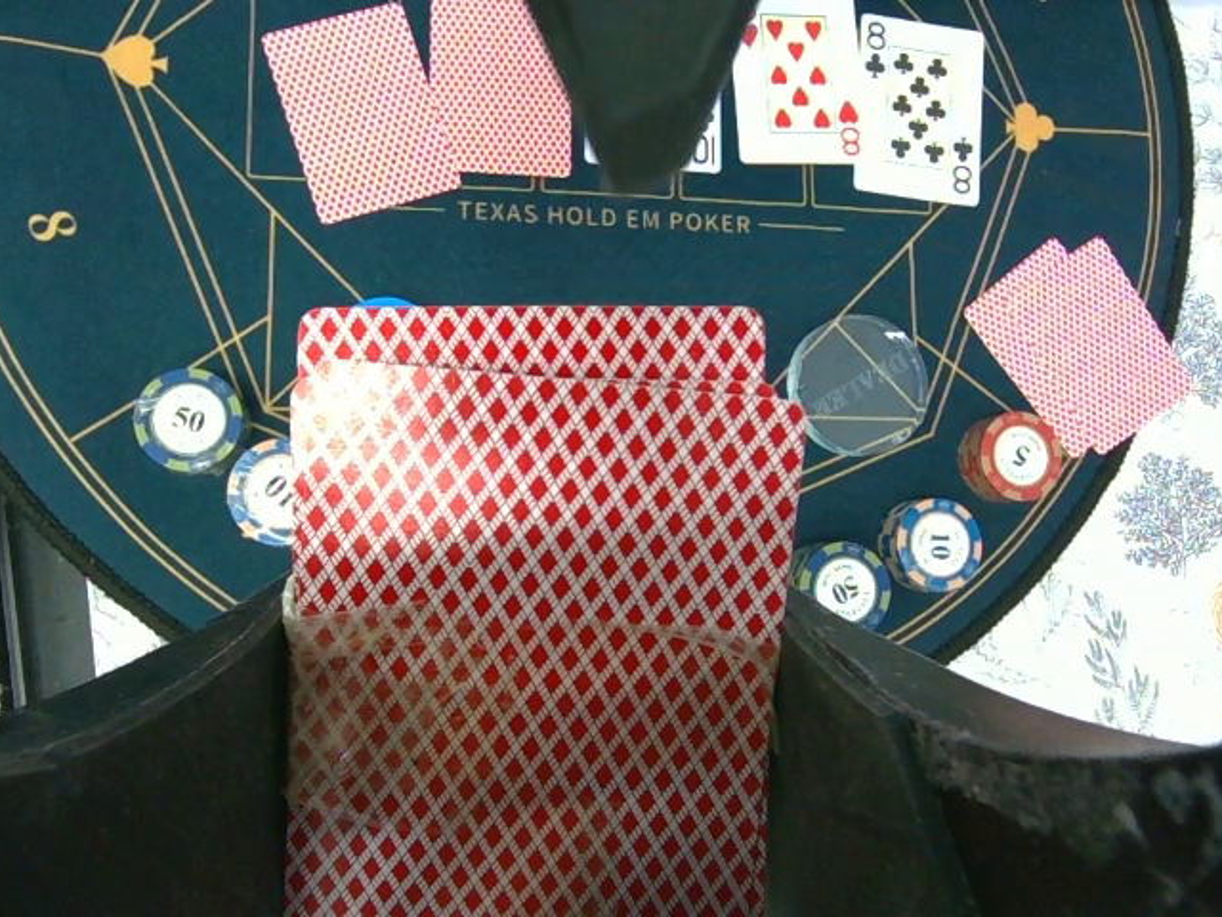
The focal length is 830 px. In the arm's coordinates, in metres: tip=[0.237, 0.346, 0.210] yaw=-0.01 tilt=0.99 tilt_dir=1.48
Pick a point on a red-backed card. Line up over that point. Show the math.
Red-backed card: at (344, 58)
Going straight down, the gripper lands at: (530, 569)
Gap right in the image: about -0.059 m
Gap up in the image: about 0.217 m
Image right, in the arm's axes = (cos(yaw), sin(yaw)) = (cos(-0.01), sin(-0.01)) = (1.000, -0.010)
Image up, in the arm's axes = (-sin(yaw), cos(yaw)) = (0.010, 1.000)
Move = gap right * image right + gap up * image up = -0.059 * (1.000, -0.010) + 0.217 * (0.010, 1.000) = (-0.057, 0.218) m
Goal = tip + move = (0.237, 0.346) + (-0.057, 0.218) = (0.180, 0.564) m
Distance to move = sqrt((-0.057)^2 + 0.218^2) = 0.225 m
Already lined up (within 0.02 m)? 0.225 >= 0.02, so no
